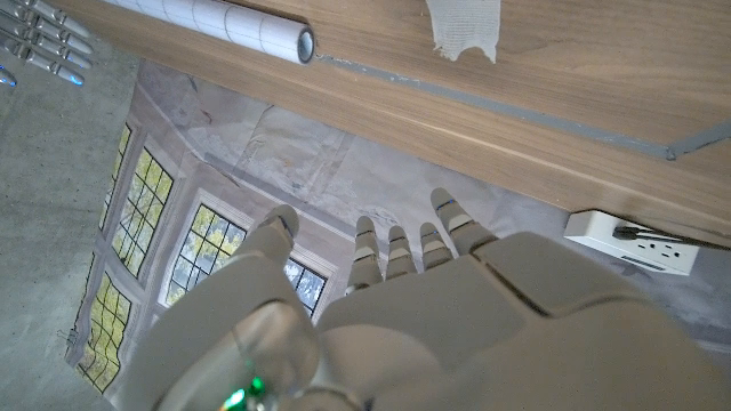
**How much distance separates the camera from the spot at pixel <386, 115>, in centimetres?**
41.8 cm

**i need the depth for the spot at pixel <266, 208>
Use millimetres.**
604 mm

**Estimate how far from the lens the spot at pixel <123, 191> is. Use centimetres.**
74.0 cm

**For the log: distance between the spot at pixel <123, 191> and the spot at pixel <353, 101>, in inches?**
29.8 in

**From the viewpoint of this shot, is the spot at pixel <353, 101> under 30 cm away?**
nope

